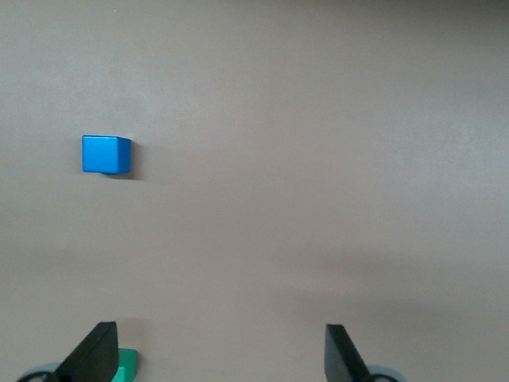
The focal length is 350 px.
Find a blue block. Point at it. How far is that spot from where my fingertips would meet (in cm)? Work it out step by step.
Where the fingertips would meet: at (225, 333), depth: about 16.4 cm
Blue block: at (105, 153), depth: about 48.1 cm
Ahead = object depth - fingertip depth = 48.1 - 16.4 = 31.7 cm
Right of the fingertips: about -18.5 cm
Down from the fingertips: about -13.0 cm
Total distance = sqrt(ahead^2 + right^2 + down^2) = sqrt(31.7^2 + (-18.5)^2 + (-13.0)^2) = 38.9 cm
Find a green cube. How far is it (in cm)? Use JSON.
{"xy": [125, 374], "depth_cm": 51.8}
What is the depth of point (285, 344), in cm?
56.0
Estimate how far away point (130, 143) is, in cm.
52.3
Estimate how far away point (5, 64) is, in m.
0.510
